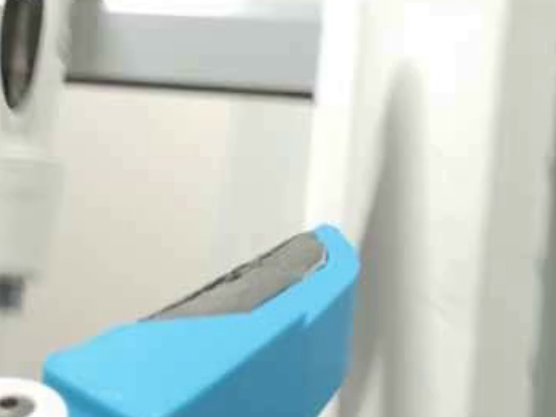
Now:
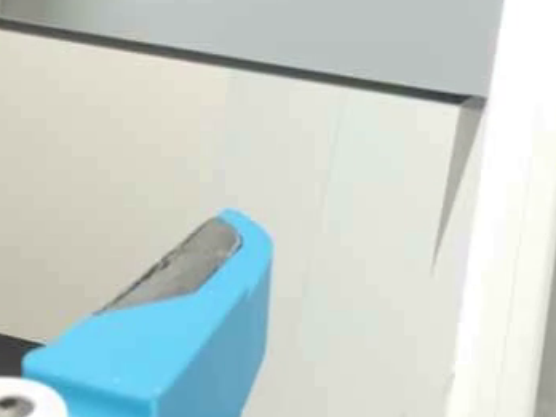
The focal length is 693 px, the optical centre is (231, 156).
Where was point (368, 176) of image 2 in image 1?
[303, 187]
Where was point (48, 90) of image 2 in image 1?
[97, 217]
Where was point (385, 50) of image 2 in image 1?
[264, 74]
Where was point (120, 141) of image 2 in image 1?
[158, 255]
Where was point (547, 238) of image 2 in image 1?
[347, 153]
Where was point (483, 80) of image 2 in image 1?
[314, 84]
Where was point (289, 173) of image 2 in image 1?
[264, 208]
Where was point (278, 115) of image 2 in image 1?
[256, 174]
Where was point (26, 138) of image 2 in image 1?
[79, 259]
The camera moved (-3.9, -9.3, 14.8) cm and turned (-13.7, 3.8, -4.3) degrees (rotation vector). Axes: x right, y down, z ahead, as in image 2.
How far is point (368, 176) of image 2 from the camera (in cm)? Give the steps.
In image 1: (303, 187)
Lens distortion: small
Without the rotation = (303, 187) rotated by (13.7, -3.8, 4.3) degrees = (261, 24)
Disparity in y = 24 - 176 = -152 px
Pixels from centre = 24 - 156 = -132 px
Depth = (focal length * move down - pixels from centre * move ahead) / disparity = (693 * (-9.3) - (-132) * 14.8) / (-152) = (-6444.9 - (-1953.6)) / (-152) = -4491.3 / (-152) = 29.5 cm
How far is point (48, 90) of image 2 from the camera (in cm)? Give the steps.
In image 1: (97, 217)
Lens distortion: small
Without the rotation = (97, 217) rotated by (13.7, -3.8, 4.3) degrees = (49, 38)
Disparity in y = 38 - 90 = -52 px
Pixels from centre = 38 - 156 = -118 px
Depth = (focal length * move down - pixels from centre * move ahead) / disparity = (693 * (-9.3) - (-118) * 14.8) / (-52) = (-6444.9 - (-1746.4)) / (-52) = -4698.5 / (-52) = 90.4 cm
